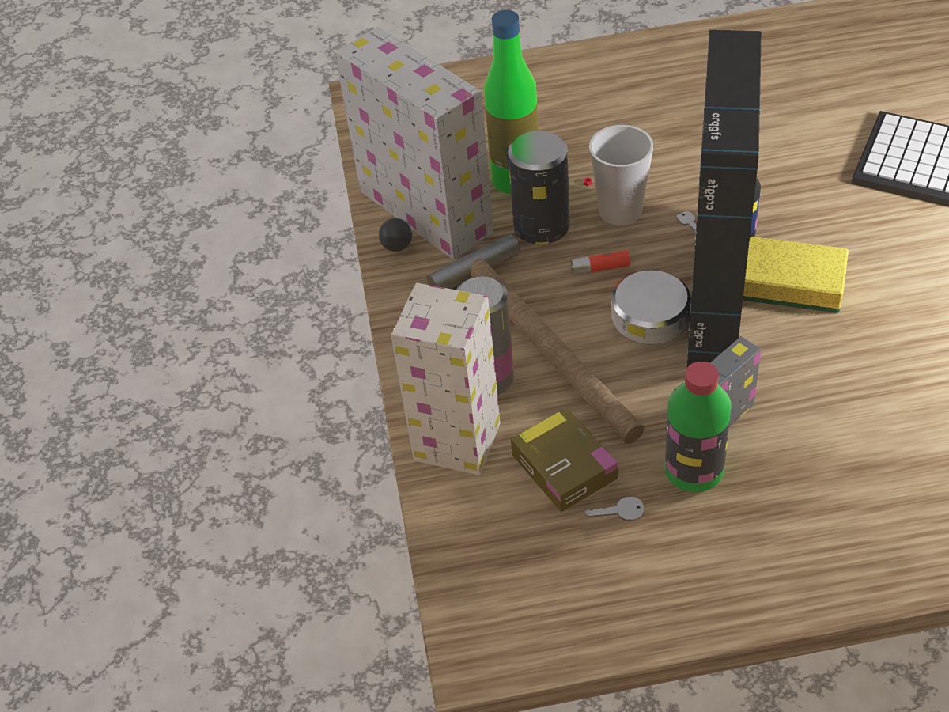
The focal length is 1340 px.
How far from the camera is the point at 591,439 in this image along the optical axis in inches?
52.48

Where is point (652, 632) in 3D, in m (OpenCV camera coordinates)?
(0.162, 0.251, 1.220)

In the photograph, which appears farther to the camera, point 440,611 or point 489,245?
point 489,245

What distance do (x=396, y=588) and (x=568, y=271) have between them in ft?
2.445

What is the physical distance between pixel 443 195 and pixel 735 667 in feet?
1.950

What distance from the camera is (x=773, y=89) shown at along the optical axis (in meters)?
1.712

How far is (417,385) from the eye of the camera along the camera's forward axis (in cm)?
126.7

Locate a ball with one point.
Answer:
(395, 234)

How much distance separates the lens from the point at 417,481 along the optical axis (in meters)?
1.350

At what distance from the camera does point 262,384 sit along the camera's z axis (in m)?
2.364

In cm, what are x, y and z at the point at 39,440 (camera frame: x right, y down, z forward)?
(-75.3, 14.6, 232.0)

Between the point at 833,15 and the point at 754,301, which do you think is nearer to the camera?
the point at 754,301

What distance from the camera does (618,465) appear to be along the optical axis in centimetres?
134.4

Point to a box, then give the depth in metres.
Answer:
[725, 191], 1.226 metres

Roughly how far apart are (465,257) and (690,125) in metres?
0.368

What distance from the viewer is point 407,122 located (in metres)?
1.448

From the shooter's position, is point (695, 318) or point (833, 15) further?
point (833, 15)

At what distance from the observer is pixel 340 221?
8.614ft

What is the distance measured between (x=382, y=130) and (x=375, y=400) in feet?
2.898
